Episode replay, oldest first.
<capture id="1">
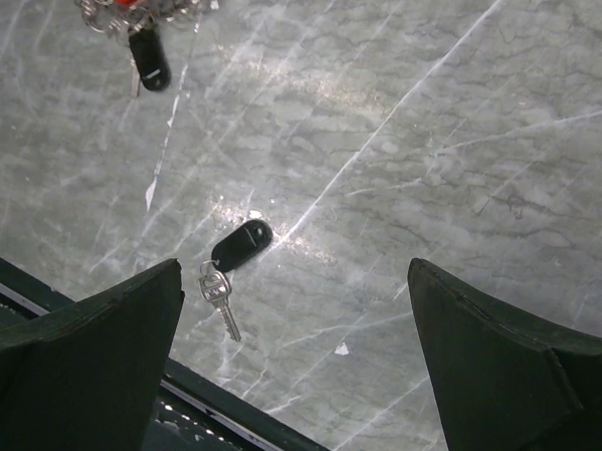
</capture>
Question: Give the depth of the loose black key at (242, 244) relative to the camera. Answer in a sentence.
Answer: The loose black key at (242, 244) sits 27.0 cm from the camera.

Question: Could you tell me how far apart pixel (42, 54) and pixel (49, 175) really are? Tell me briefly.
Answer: Straight-line distance, pixel (42, 54) to pixel (49, 175): 9.6 cm.

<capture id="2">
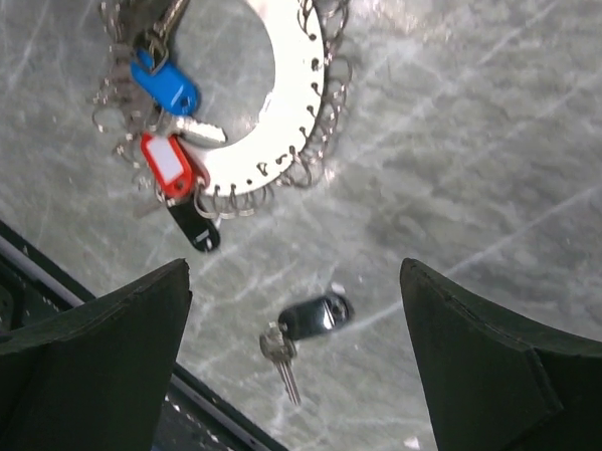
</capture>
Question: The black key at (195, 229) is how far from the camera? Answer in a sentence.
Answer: Measured from the camera, the black key at (195, 229) is 25.5 cm away.

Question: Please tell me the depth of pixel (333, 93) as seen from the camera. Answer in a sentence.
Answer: From the lens, pixel (333, 93) is about 19.9 cm away.

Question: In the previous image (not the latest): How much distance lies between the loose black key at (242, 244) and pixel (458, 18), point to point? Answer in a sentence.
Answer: The estimated distance from pixel (458, 18) to the loose black key at (242, 244) is 18.9 cm.

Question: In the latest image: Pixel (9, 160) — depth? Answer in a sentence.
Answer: The range from the camera to pixel (9, 160) is 31.6 cm.

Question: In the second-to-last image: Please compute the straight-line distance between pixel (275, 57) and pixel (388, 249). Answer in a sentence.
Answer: The actual distance between pixel (275, 57) and pixel (388, 249) is close to 14.2 cm.

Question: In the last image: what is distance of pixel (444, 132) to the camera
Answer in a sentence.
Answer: From where the picture was taken, pixel (444, 132) is about 18.4 cm away.

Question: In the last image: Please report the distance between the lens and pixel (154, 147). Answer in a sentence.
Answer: The distance between the lens and pixel (154, 147) is 24.1 cm.

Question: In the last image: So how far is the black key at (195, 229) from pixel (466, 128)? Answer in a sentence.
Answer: Pixel (466, 128) lies at a distance from the black key at (195, 229) of about 17.0 cm.

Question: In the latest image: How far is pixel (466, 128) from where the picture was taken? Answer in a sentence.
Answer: Pixel (466, 128) lies at roughly 18.0 cm from the camera.

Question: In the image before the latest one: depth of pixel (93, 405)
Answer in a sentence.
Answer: The distance between the lens and pixel (93, 405) is 9.0 cm.

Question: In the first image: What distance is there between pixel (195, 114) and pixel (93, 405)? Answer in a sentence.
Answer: From pixel (195, 114) to pixel (93, 405) it is 22.1 cm.

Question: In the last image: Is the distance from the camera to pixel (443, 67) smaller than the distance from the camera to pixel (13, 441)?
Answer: No.

